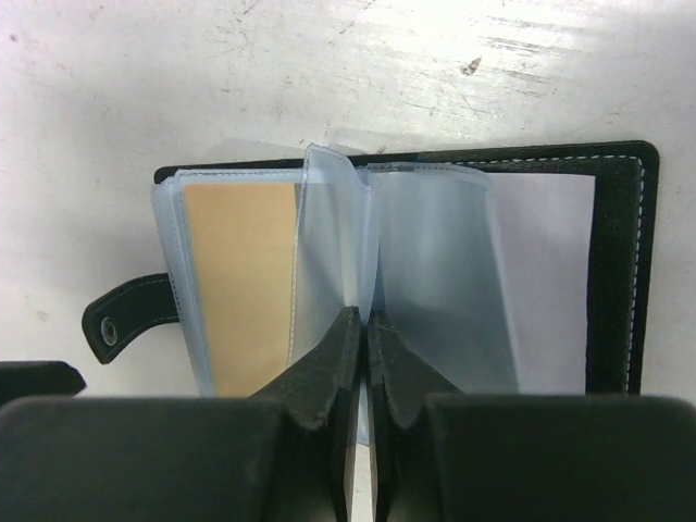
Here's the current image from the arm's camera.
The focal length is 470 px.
Q: Tell me: the snap strap @ (127, 317) or the card holder @ (622, 250), which is nearer the camera?
A: the card holder
Q: ok so point (614, 132) and point (335, 114), which one is further away from the camera in this shot
A: point (335, 114)
Q: In terms of distance to the camera, which is greater: point (40, 250) or point (344, 143)?
A: point (40, 250)
Q: If you measured from the camera, would point (519, 41) or point (132, 445) be closer?
A: point (132, 445)
Q: Find the distance between the snap strap @ (127, 317) and point (335, 114). Give it in m.
A: 0.104 m
Q: depth of point (671, 147)
Give it in m.
A: 0.104 m
Q: What's the as-the-crow-flies distance from point (132, 445) to the card holder @ (622, 250) (m)?
A: 0.119 m
Q: Estimate the true distance between point (344, 143) and point (671, 147). Give it in m.
A: 0.085 m
